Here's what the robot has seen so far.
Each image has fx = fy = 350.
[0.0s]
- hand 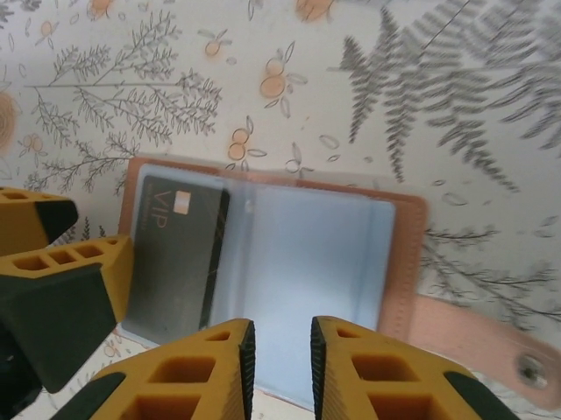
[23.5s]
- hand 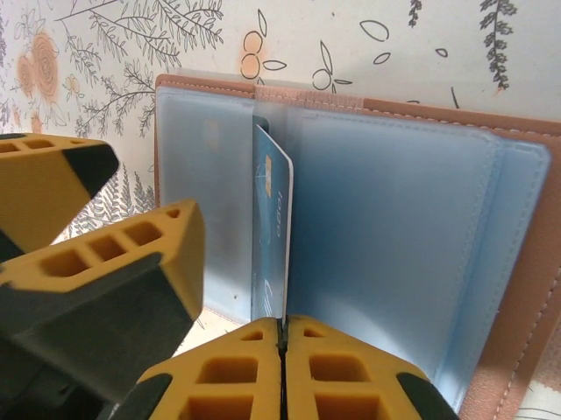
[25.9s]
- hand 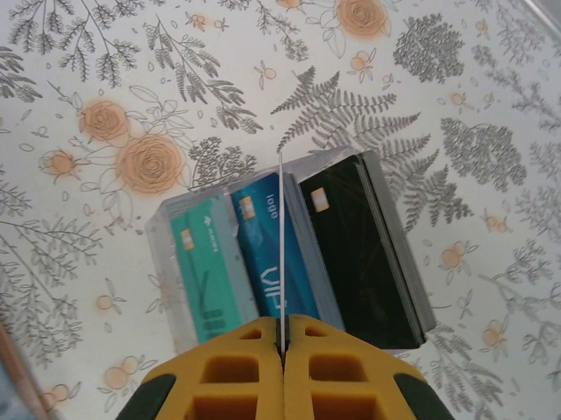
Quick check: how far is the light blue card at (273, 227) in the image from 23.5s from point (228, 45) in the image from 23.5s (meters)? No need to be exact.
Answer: 0.07
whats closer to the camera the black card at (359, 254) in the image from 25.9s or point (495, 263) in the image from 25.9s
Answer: black card at (359, 254) in the image from 25.9s
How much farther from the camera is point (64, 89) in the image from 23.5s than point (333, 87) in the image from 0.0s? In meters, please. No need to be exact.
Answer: 0.07
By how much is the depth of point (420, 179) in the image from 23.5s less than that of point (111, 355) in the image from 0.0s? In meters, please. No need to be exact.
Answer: 0.11
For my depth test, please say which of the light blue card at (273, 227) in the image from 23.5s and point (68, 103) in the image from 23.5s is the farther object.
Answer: point (68, 103) in the image from 23.5s
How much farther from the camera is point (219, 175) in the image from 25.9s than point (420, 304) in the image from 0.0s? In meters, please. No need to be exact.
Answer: 0.08
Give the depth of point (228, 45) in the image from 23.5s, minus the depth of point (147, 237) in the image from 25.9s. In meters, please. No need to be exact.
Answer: -0.08
